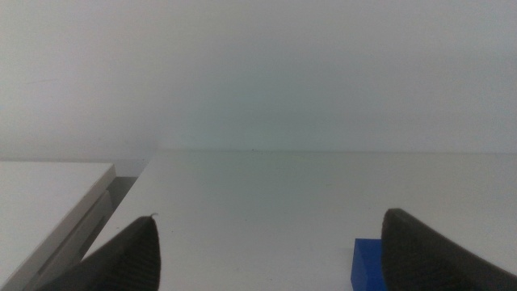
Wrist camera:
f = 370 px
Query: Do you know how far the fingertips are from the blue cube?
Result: about 22.8 centimetres
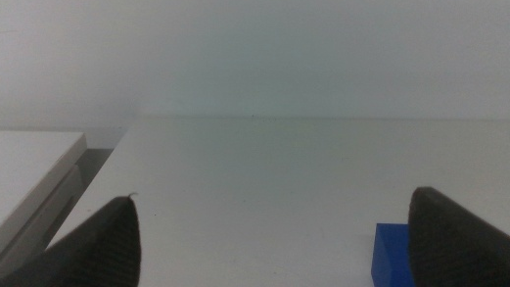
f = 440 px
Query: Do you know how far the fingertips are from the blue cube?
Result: about 23.0 centimetres
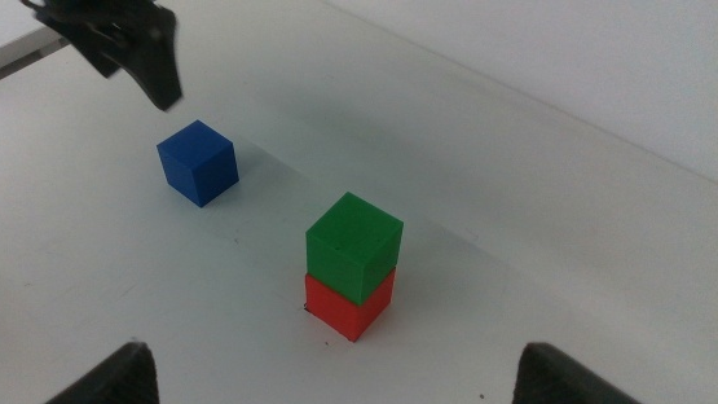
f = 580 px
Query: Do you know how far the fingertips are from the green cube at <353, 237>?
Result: about 28.3 centimetres
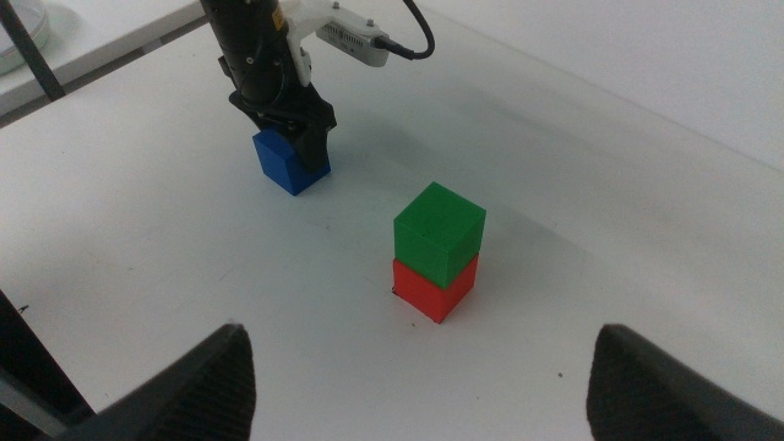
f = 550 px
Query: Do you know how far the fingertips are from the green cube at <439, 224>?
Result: about 28.3 centimetres
